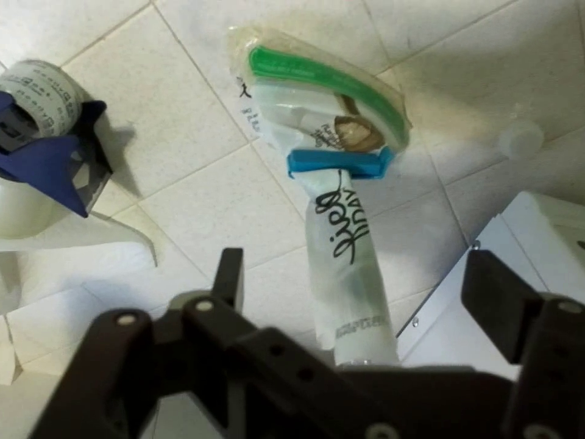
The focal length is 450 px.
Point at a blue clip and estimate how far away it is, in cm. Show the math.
Position in the image: (367, 165)
Edges: (287, 165), (390, 162)
Apparent size = √((390 - 287)² + (165 - 162)²) = 103 px
Physical size ≈ 6.0 cm
Distance = focal length × physical size / apparent size = 450 × 6.0 / 103 = 26.2 cm
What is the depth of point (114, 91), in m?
0.301
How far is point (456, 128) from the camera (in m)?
0.317
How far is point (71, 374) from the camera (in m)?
0.091
